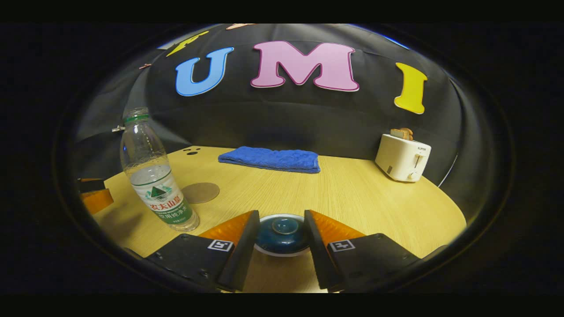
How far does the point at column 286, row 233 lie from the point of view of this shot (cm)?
About 12.2 centimetres from the camera.

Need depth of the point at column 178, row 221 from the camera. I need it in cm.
14.3 centimetres, roughly.

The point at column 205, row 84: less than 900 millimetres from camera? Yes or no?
Yes

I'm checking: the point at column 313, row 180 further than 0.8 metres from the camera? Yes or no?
No

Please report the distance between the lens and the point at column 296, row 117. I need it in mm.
It's about 503 millimetres away.

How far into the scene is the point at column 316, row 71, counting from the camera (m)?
Roughly 0.391 metres.

